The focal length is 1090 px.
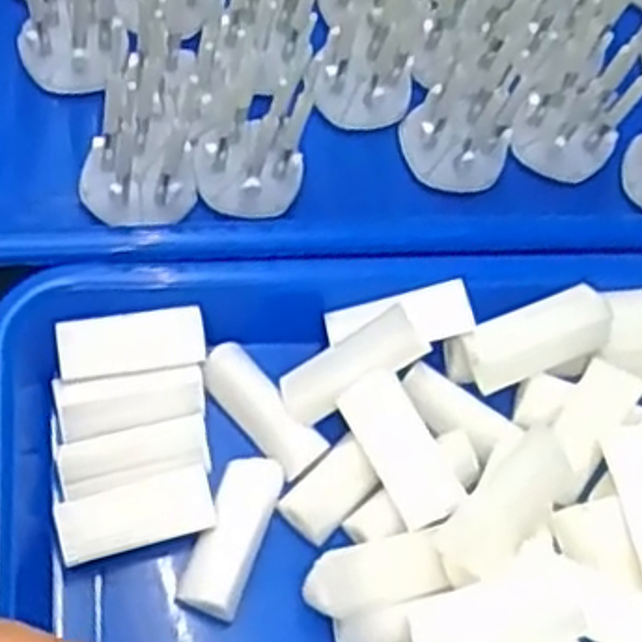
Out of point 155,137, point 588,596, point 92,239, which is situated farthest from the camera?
point 155,137

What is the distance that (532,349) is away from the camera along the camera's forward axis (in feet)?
1.135

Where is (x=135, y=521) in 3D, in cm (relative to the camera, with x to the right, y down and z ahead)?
(-5.4, 5.8, 31.3)

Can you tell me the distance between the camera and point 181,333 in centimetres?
33.7

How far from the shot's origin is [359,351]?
1.085 feet

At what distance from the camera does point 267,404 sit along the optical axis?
13.34 inches

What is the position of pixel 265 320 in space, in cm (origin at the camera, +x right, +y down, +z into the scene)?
(-1.8, 0.0, 35.0)

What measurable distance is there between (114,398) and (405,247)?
10.5 cm

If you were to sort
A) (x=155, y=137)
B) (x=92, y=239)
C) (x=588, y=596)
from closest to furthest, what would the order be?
(x=588, y=596), (x=92, y=239), (x=155, y=137)

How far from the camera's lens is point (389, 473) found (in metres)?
0.339

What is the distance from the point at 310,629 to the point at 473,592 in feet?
0.161

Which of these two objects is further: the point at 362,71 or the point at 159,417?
the point at 362,71

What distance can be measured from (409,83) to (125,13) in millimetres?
108

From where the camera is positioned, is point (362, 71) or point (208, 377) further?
point (362, 71)

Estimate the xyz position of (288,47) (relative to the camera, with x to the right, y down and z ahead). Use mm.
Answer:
(-12, -102, 404)

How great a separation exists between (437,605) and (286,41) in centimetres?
21.0

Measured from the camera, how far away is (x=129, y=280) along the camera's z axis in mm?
337

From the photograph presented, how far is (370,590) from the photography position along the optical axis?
0.305 metres

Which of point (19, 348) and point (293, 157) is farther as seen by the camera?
point (293, 157)

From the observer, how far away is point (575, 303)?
1.163 ft

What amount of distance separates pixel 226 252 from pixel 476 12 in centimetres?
14.5

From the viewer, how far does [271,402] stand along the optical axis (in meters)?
0.339

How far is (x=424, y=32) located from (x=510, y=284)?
0.107 meters
